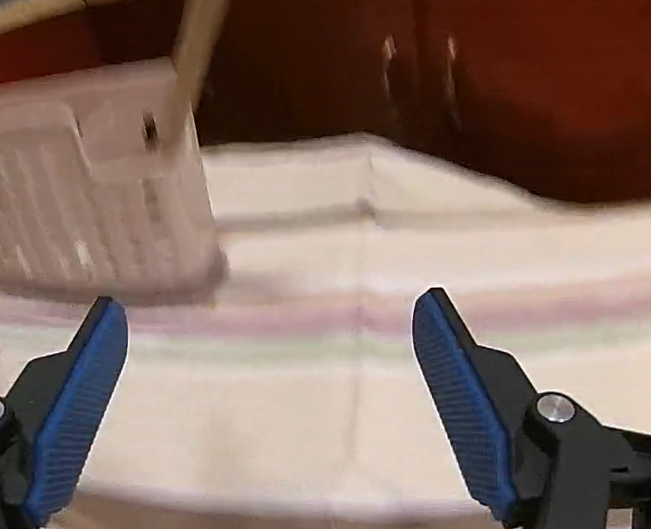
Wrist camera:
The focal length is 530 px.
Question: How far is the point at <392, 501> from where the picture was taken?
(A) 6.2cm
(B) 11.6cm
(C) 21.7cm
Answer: (C) 21.7cm

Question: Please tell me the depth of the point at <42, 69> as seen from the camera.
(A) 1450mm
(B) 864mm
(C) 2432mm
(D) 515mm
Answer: (B) 864mm

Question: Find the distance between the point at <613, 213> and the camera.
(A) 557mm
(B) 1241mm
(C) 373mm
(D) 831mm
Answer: (C) 373mm

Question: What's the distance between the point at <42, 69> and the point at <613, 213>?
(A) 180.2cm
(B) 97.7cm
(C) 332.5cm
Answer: (B) 97.7cm

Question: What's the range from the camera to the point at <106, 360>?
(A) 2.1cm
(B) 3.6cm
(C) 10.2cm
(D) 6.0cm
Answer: (C) 10.2cm

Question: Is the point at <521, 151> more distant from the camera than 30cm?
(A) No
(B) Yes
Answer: (B) Yes

